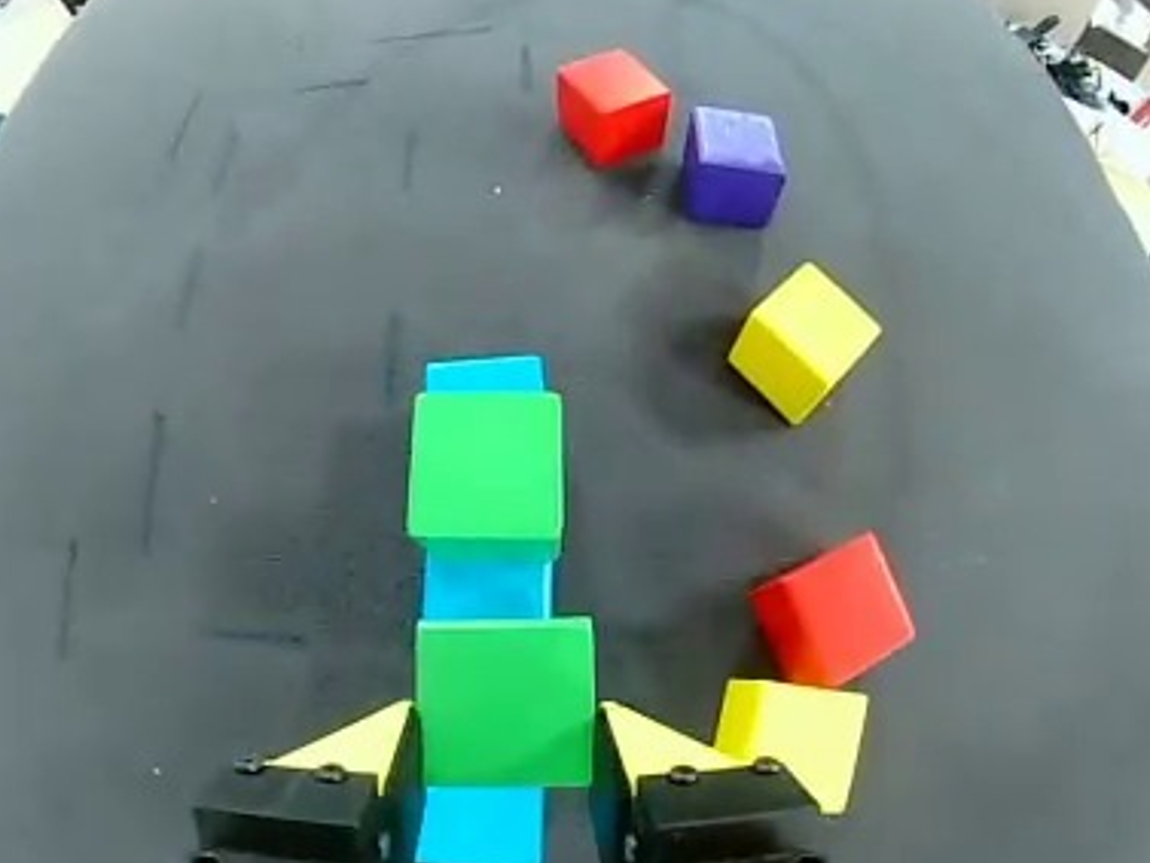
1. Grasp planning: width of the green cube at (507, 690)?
3.1 cm
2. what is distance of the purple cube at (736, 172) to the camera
18.4 cm
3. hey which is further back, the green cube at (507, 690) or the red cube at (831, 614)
the red cube
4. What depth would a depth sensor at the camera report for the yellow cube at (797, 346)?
16.0 cm
